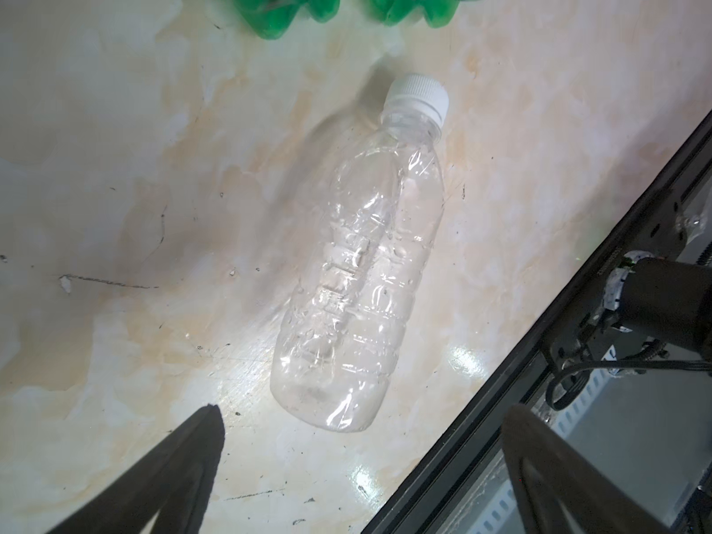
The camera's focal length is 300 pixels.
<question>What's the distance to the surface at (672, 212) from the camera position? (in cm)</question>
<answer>About 27.7 cm.</answer>
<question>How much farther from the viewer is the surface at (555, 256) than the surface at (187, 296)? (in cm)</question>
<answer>Around 9.8 cm deeper.</answer>
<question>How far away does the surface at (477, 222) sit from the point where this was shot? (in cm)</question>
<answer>The depth is 20.6 cm.</answer>
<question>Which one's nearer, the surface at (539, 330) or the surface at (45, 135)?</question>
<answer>the surface at (45, 135)</answer>
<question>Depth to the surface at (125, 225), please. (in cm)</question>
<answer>Its depth is about 13.2 cm.</answer>
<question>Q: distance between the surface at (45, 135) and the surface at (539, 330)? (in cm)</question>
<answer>Close to 32.4 cm.</answer>
